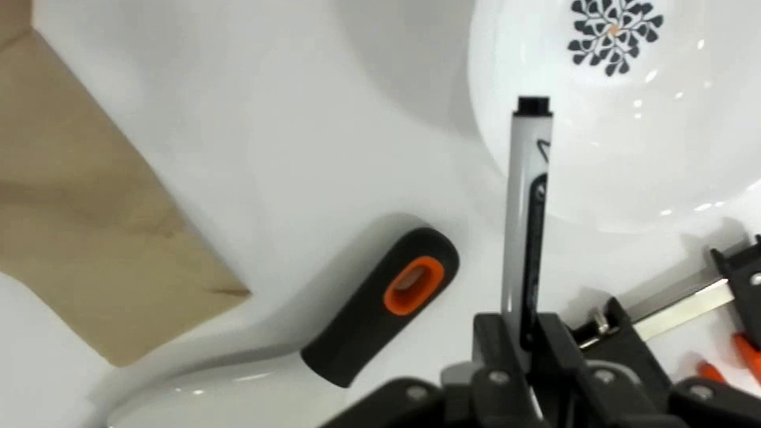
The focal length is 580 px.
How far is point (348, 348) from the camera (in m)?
0.326
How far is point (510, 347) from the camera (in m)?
0.146
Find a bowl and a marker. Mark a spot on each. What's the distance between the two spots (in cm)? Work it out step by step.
Bowl: at (691, 134), depth ≈ 28.6 cm
Marker: at (526, 198), depth ≈ 15.5 cm
Difference across the image ≈ 11.8 cm
Depth difference = 28.6 - 15.5 = 13.1 cm
Distance = √(difference across the image² + depth difference²) = √(11.8² + 13.1²) = 17.6 cm
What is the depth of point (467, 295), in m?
0.349
